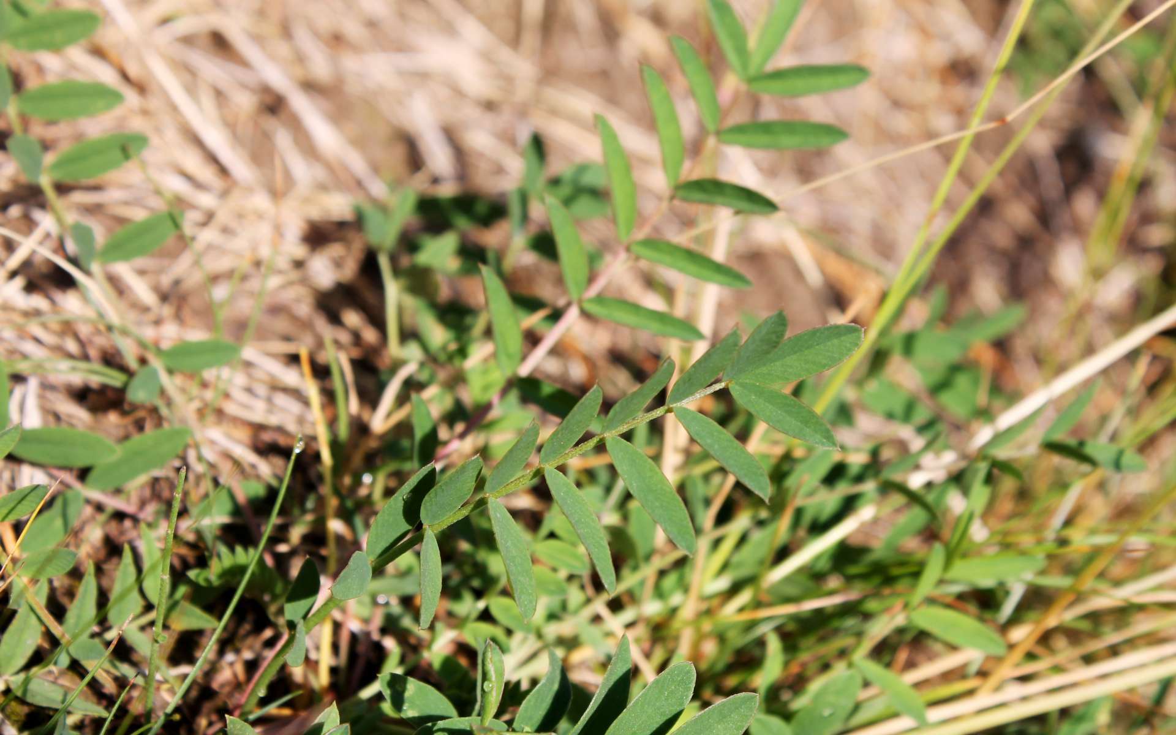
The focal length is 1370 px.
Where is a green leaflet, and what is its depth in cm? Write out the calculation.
Location: (782, 134)
Endpoints: (719, 135), (848, 134)
Size in pixels = sqrt((848 - 719)^2 + (135 - 134)^2) = 129 px
Actual size ≈ 1.9 cm
Distance from the camera = focal length * actual size / size in pixels = 1370 * 1.9 / 129 = 20.2 cm
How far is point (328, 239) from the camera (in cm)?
24.8
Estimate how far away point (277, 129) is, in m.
0.259
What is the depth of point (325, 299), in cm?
23.7
